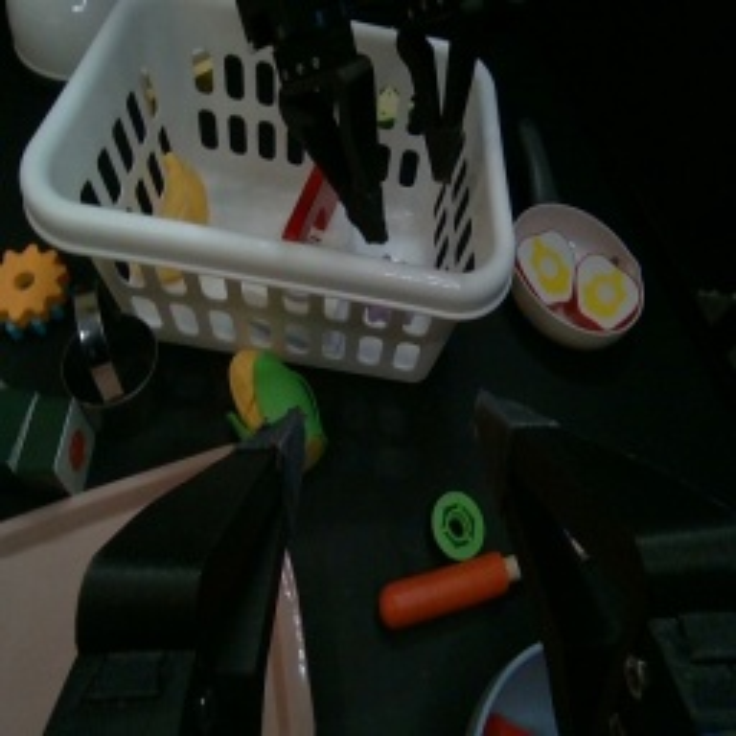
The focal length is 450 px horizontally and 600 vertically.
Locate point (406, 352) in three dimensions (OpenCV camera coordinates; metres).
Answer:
(0.027, -0.008, 0.336)

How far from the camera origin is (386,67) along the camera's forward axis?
38.4cm

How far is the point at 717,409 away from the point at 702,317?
9.0 cm

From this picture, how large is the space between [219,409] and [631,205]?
0.497 meters

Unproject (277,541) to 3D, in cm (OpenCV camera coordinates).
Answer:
(-2.4, 3.4, 11.8)

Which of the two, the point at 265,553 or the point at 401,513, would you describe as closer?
the point at 265,553

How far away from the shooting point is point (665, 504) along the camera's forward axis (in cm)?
7.9

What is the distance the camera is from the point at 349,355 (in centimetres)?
32.7

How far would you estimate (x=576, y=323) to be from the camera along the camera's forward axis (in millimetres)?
401

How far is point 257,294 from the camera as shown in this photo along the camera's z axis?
0.985 feet

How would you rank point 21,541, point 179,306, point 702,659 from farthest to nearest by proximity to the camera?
1. point 179,306
2. point 21,541
3. point 702,659

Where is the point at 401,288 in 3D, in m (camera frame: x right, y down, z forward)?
(0.017, -0.032, 0.252)

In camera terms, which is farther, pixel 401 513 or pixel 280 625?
pixel 401 513

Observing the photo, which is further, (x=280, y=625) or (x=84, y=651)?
(x=280, y=625)

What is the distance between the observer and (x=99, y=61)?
30.8 centimetres

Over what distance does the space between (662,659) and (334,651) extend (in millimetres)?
222

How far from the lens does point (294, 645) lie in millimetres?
250

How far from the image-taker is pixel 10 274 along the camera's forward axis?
33.0 cm

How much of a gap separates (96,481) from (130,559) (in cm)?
25.0

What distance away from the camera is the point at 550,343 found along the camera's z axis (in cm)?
40.3

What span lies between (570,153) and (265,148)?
1.233 feet

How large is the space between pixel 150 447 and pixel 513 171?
43.8 cm

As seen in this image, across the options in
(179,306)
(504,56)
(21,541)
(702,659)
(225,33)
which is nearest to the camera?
(702,659)
